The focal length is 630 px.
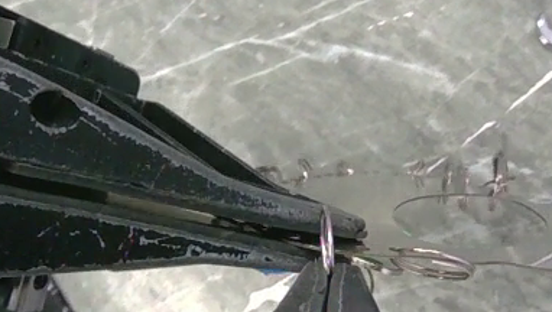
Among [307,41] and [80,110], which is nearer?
[80,110]

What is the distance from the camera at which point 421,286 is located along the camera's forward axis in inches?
15.96

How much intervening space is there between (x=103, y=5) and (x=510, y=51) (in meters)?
0.32

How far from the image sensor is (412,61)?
1.464 feet

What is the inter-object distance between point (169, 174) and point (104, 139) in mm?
15

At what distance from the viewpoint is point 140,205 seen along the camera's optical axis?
5.79 inches

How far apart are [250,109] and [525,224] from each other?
0.21 meters

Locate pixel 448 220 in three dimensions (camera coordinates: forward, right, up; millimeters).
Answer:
(412, 117, -43)

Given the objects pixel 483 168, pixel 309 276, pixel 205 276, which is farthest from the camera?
pixel 205 276

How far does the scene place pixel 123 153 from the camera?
141 mm

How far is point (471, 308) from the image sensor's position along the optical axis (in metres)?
0.39

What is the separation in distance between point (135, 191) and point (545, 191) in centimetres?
33.3

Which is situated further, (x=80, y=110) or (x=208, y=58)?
(x=208, y=58)

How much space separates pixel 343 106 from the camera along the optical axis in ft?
1.48

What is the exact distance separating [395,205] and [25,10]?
337 mm

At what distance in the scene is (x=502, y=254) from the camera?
39.7 centimetres

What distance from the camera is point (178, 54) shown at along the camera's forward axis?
19.44 inches

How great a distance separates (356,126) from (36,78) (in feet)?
1.08

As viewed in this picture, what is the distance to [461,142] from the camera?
1.387 ft

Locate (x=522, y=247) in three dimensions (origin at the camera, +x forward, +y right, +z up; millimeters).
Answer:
(395, 163, -60)

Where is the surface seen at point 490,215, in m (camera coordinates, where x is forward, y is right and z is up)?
(0.405, 0.144, -0.040)

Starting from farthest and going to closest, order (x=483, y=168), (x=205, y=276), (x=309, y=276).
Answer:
(x=205, y=276), (x=483, y=168), (x=309, y=276)
